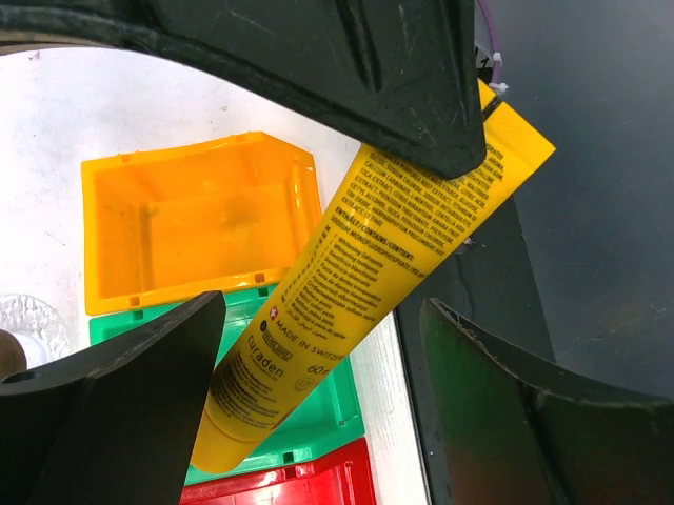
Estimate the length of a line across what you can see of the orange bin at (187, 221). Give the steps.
True span ~ 18.3 cm
Opposite edges: (85, 239), (319, 199)
Apparent span = sqrt((319 - 85)**2 + (239 - 199)**2) = 237 px
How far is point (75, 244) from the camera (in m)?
0.38
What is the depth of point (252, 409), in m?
0.14
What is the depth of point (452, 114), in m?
0.09
